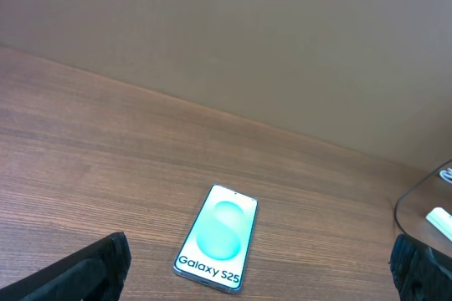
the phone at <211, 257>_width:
6.8 cm
